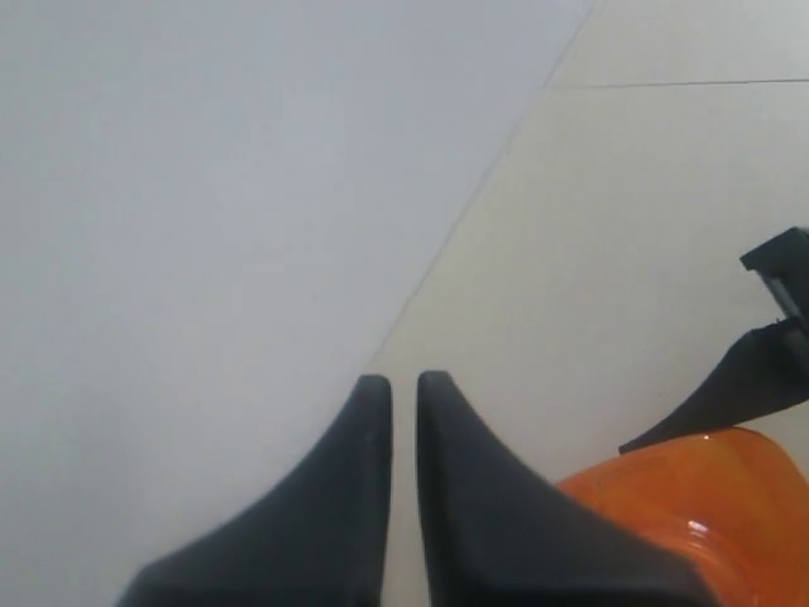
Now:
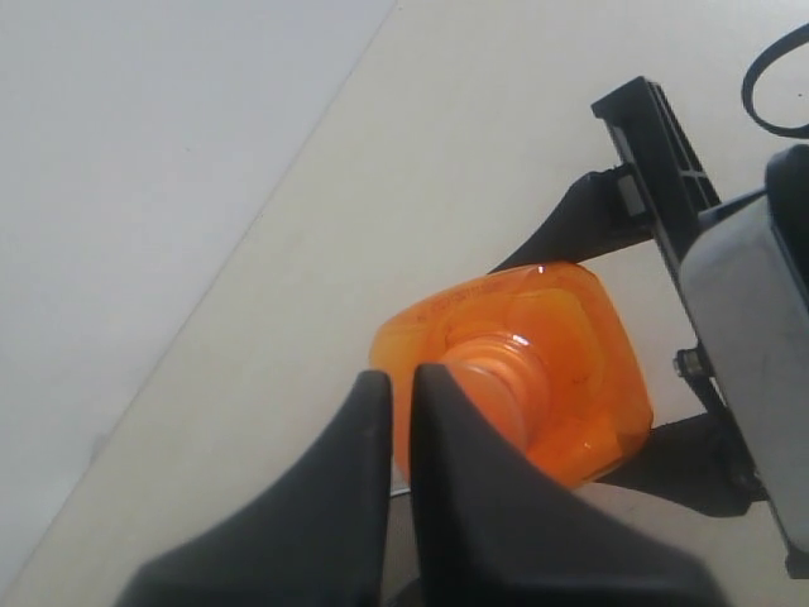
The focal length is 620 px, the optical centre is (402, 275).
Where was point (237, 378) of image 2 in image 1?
hidden
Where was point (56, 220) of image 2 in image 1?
[203, 383]
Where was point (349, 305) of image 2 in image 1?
hidden
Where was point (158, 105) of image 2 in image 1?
[295, 272]
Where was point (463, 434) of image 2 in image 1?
on the gripper
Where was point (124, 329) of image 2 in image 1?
[255, 486]
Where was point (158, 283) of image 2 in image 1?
[288, 439]
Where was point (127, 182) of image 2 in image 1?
[265, 344]
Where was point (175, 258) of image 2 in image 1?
[304, 413]
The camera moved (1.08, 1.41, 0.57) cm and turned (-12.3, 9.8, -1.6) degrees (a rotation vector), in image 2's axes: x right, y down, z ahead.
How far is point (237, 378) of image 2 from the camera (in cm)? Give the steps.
Match in image 1: hidden, so can't triangulate
Depth ≈ 45.2 cm
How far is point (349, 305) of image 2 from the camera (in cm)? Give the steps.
Match in image 1: hidden, so can't triangulate
Depth ≈ 45.7 cm
